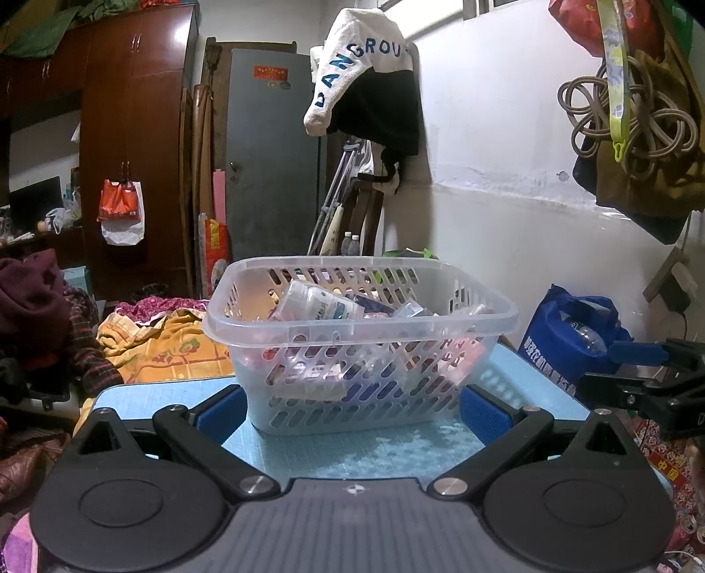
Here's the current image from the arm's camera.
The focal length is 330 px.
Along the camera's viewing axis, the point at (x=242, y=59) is 1.8 meters out.
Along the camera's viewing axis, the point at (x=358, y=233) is 1.7 meters out.
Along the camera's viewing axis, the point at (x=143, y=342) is 0.9 meters out.
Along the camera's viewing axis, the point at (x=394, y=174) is 1.3 meters out.
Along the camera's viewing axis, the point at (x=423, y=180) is 1.2 meters out.
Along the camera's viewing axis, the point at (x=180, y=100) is 1.6 meters out.
